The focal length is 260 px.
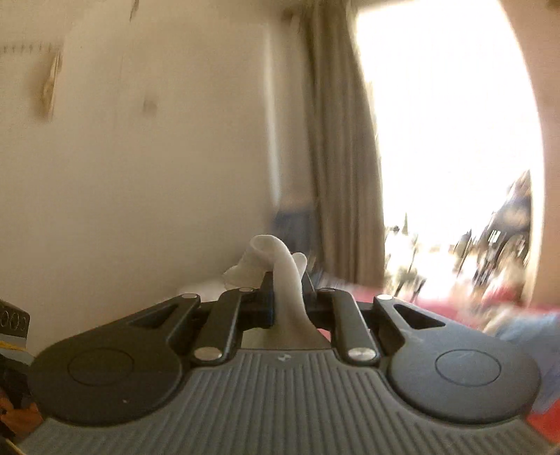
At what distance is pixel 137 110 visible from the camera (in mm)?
968

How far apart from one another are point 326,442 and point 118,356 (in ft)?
0.175

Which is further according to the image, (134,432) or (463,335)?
(463,335)

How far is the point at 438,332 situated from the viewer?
0.206ft

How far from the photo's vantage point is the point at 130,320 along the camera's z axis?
0.069 m

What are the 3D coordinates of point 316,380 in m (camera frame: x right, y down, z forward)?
(0.007, 0.034, 0.052)

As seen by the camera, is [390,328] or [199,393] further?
[390,328]

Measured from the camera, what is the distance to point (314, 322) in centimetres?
9.7

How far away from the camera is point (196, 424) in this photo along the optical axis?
3.9 centimetres

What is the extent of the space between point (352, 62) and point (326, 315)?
2.438 metres

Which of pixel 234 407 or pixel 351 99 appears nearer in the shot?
pixel 234 407

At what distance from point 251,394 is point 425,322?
0.191 feet

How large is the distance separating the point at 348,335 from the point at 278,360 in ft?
0.072

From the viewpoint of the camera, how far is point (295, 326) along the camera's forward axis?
0.098 m

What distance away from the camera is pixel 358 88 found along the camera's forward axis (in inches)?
76.23

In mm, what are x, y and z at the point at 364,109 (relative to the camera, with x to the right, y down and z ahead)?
(655, -1036, 1950)

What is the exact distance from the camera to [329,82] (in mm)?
2003
